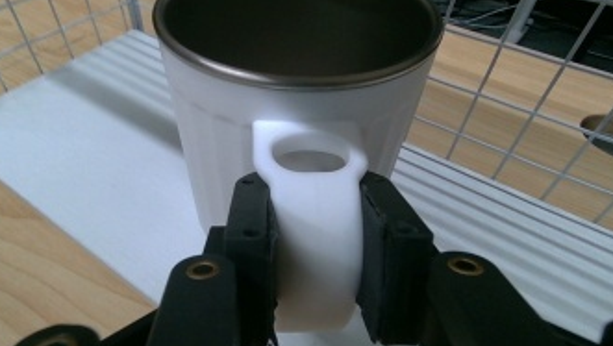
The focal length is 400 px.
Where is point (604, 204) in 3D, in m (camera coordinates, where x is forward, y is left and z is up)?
(0.242, -0.169, -0.018)

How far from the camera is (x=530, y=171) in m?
0.26

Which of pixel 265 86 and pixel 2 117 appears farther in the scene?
pixel 2 117

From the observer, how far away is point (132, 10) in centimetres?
30.6

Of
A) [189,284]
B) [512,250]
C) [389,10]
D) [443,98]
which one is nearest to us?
[189,284]

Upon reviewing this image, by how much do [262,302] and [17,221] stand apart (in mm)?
191

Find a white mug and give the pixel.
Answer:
(291, 82)

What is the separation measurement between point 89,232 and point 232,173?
0.354 feet

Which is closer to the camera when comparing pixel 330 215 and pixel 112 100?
pixel 330 215

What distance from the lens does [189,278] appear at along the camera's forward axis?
0.206 feet

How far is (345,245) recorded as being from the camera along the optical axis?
79mm

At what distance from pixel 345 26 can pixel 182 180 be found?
0.361 ft

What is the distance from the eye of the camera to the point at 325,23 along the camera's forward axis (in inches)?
6.62

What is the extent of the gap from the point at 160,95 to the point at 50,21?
0.601ft

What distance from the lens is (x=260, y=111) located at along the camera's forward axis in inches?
3.48

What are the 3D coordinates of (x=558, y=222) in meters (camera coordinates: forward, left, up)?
(0.208, -0.124, -0.025)

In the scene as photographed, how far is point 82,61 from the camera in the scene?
0.27 metres

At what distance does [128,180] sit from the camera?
203mm
